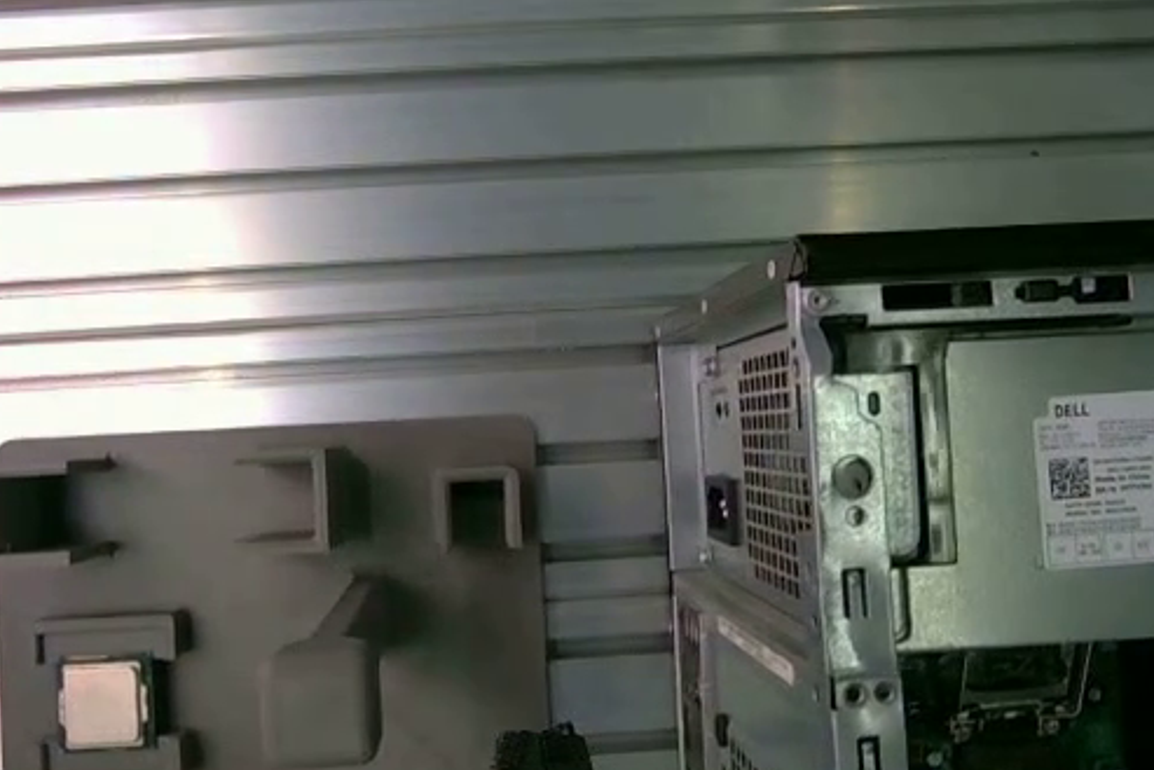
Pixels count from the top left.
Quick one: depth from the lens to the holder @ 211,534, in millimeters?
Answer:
About 371 millimeters.
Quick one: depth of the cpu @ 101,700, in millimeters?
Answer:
About 354 millimeters.
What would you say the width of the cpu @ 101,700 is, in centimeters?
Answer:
About 3.4 centimeters.
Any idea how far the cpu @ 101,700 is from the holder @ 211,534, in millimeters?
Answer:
About 75 millimeters.
